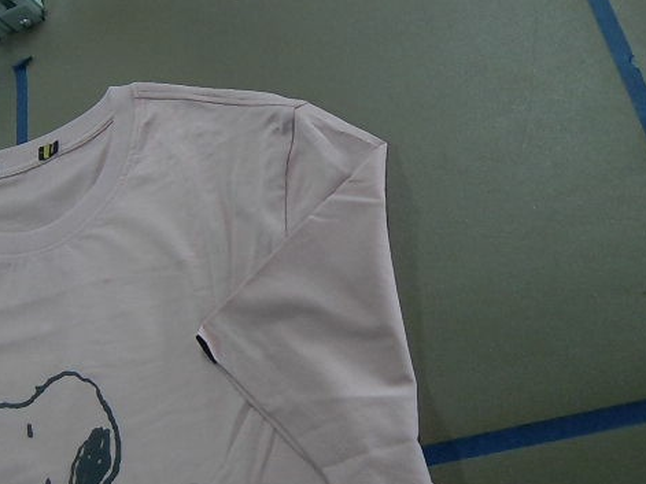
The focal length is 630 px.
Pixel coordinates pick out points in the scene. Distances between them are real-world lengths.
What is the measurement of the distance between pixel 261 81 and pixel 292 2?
6.3 centimetres

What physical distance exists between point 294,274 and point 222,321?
0.163 feet

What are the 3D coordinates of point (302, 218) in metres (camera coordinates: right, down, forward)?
(-0.012, -0.014, 0.379)

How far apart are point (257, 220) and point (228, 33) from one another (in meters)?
0.146

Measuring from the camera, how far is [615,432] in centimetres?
30.0

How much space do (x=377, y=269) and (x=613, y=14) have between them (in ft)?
0.647

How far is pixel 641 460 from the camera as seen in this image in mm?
293

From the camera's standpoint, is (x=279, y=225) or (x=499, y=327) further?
(x=279, y=225)

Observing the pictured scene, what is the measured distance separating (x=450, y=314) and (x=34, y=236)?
289mm

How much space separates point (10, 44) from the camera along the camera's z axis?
1.650ft

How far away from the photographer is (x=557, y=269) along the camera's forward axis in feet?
1.078

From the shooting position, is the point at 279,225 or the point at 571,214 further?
the point at 279,225

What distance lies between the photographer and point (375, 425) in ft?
1.063

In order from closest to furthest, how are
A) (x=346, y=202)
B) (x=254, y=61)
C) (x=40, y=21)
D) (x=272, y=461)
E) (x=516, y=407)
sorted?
1. (x=516, y=407)
2. (x=272, y=461)
3. (x=346, y=202)
4. (x=254, y=61)
5. (x=40, y=21)

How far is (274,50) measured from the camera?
0.425 meters

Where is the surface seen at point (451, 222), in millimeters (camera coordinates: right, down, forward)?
(71, -11, 353)

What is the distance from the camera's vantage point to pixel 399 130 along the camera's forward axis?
0.379m

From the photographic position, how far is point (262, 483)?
0.340 m

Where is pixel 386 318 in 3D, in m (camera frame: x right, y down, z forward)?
(0.034, 0.041, 0.343)

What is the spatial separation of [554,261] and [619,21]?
0.145 m

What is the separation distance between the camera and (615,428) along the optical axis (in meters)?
0.300

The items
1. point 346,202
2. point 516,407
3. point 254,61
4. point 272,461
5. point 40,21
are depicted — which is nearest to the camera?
point 516,407
